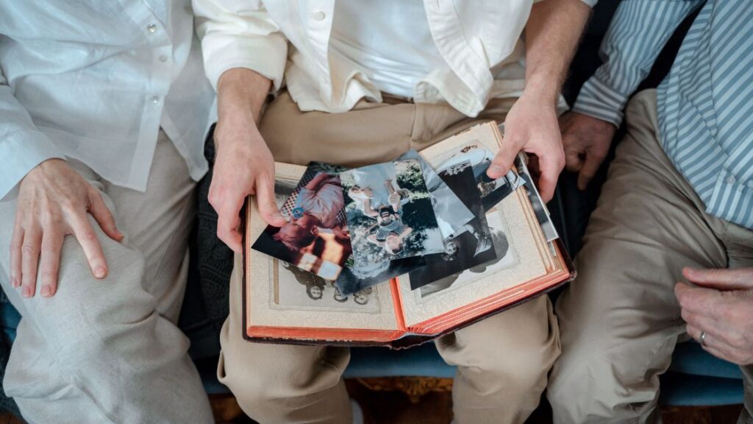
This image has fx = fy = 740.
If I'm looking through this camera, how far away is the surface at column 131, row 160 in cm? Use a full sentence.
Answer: The picture puts the surface at column 131, row 160 at a depth of 118.5 cm.
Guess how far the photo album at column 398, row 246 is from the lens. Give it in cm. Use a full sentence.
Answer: The photo album at column 398, row 246 is at a depth of 96.4 cm.
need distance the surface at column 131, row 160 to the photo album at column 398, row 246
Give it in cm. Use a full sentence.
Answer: In the real scene, the surface at column 131, row 160 and the photo album at column 398, row 246 are separated by 49.2 cm, point to point.
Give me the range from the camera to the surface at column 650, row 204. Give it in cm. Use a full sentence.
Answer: From where the picture was taken, the surface at column 650, row 204 is about 116.9 cm away.
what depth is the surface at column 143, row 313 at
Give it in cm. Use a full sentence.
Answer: The distance between the lens and the surface at column 143, row 313 is 105.4 cm.
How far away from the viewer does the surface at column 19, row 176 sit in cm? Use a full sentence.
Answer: The camera sees the surface at column 19, row 176 at a depth of 103.1 cm.
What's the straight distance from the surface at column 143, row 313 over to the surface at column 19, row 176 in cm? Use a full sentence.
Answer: Measured point to point, the surface at column 143, row 313 and the surface at column 19, row 176 are 25.6 cm apart.
